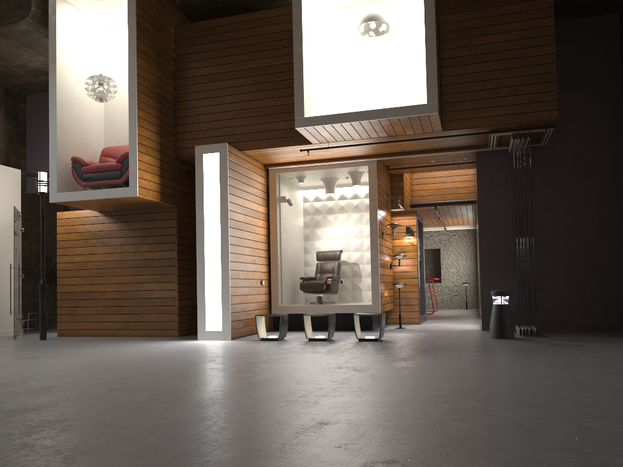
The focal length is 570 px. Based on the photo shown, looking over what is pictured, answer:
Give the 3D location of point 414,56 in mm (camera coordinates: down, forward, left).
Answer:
(-2916, 9529, -1701)

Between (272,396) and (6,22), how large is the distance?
8.26 m

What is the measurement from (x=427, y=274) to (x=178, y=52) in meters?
12.7

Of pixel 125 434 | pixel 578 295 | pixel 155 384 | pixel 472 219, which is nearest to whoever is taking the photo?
pixel 125 434

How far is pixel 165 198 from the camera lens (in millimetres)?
9320

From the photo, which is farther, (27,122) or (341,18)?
(27,122)

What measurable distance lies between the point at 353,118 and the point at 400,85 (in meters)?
2.05

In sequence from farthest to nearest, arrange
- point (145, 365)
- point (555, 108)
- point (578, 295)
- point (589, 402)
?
point (578, 295) → point (555, 108) → point (145, 365) → point (589, 402)

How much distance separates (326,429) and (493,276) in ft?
23.2

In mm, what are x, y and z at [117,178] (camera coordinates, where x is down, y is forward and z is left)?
(-858, 8862, 3033)

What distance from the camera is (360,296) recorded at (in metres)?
11.6

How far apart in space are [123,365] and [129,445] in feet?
11.0

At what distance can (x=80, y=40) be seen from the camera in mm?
9760

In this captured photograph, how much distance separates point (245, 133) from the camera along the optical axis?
31.0 ft

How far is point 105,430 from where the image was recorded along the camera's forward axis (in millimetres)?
3097

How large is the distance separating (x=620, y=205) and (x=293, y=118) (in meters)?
5.36

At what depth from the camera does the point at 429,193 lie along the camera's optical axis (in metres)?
12.8

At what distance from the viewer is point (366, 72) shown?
973 cm

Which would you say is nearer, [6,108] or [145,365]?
[145,365]

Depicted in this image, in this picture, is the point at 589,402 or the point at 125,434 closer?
the point at 125,434

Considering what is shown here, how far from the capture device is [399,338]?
27.4 feet

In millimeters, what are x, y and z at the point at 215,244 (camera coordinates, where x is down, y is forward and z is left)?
(167, 8855, 1506)

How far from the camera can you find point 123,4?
967cm
